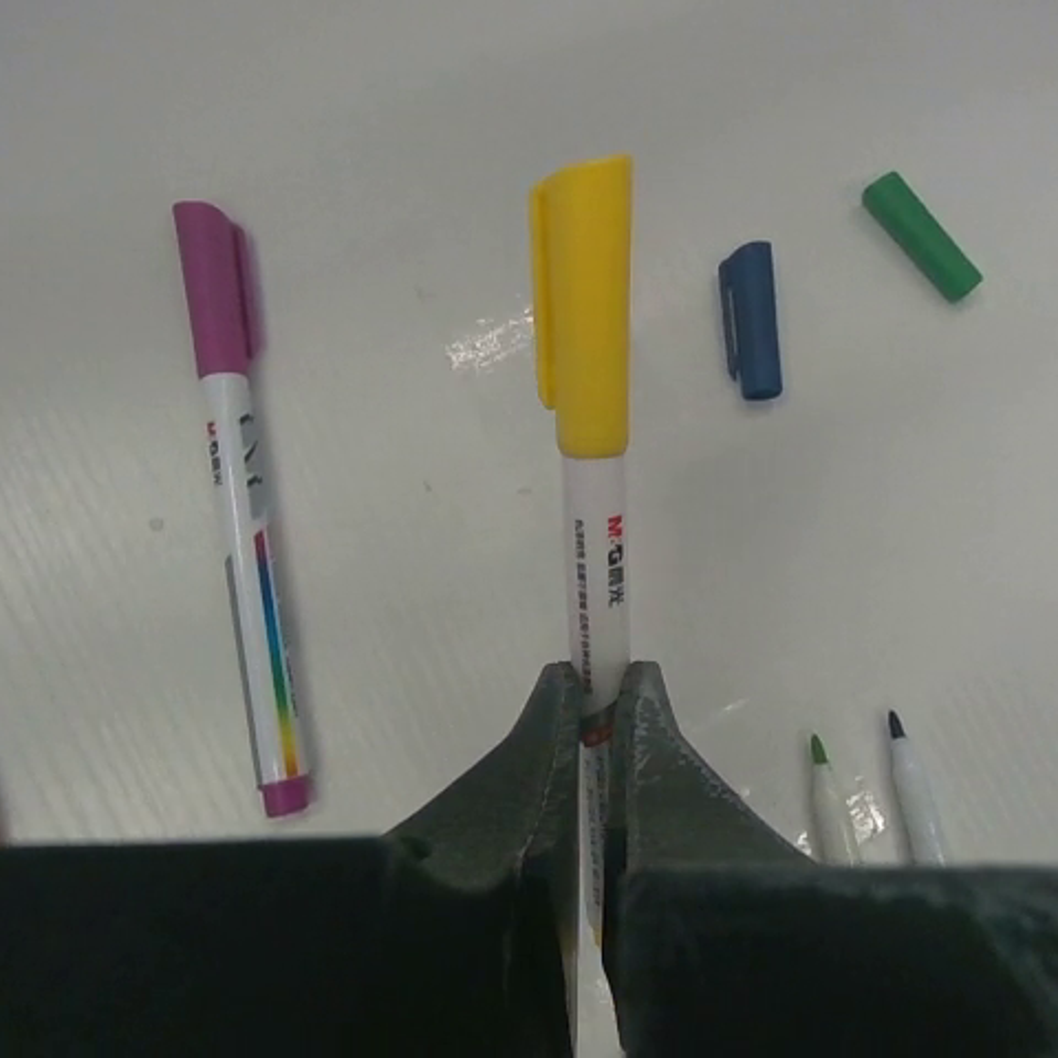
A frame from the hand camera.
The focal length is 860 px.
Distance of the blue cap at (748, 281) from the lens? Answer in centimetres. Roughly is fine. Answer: Approx. 23 centimetres.
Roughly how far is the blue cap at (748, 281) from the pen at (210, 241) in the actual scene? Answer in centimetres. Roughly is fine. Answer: Approx. 13 centimetres.
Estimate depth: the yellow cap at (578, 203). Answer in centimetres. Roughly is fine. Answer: Approx. 11 centimetres.
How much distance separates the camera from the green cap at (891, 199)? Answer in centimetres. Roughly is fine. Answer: Approx. 24 centimetres.
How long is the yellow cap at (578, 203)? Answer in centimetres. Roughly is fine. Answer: Approx. 4 centimetres.
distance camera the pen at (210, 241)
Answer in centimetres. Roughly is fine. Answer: Approx. 20 centimetres.
